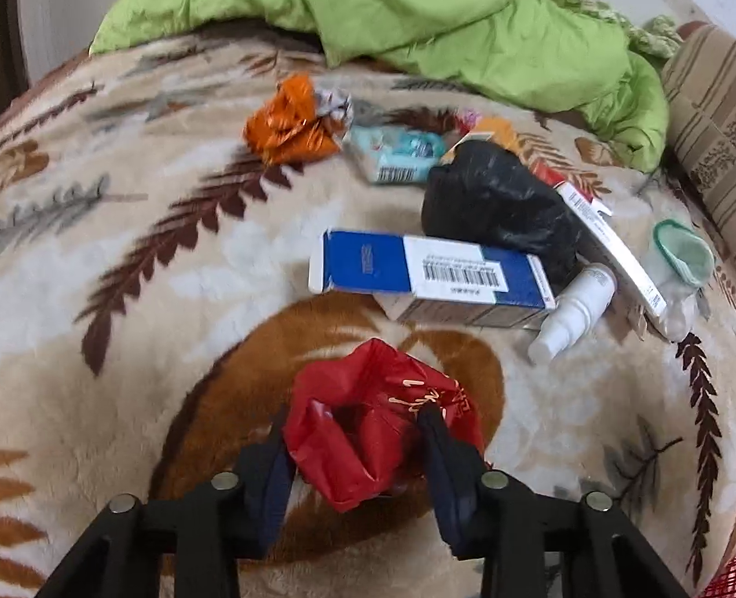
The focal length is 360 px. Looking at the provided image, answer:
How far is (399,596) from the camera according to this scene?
0.092m

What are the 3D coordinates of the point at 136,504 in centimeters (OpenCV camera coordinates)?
(-5.4, 4.7, 6.0)

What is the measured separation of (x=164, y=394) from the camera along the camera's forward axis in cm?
12.0

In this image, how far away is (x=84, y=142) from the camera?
220 mm

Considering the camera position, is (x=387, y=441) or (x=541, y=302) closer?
(x=387, y=441)

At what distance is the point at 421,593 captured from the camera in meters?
0.093

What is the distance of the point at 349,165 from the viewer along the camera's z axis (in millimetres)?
249

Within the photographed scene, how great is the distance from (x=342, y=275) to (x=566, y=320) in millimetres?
122

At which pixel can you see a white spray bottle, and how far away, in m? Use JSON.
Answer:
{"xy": [573, 314], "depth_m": 0.172}

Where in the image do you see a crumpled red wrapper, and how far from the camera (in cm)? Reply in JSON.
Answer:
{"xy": [379, 427], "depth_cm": 9.4}

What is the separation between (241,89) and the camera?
1.015 ft

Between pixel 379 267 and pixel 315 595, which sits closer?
pixel 315 595

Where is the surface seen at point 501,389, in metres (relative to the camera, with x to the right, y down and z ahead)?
(0.064, 0.042, 0.157)

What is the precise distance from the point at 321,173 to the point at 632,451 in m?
0.264

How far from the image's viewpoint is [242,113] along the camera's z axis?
269mm

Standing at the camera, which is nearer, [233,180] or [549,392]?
[549,392]

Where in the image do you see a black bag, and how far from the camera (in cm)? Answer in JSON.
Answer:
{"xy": [501, 207], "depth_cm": 15.9}

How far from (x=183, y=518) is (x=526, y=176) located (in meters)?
0.192

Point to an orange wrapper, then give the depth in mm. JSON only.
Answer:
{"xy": [289, 123], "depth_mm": 208}

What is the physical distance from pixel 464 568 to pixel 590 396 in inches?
4.64

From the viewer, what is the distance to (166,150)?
8.74 inches
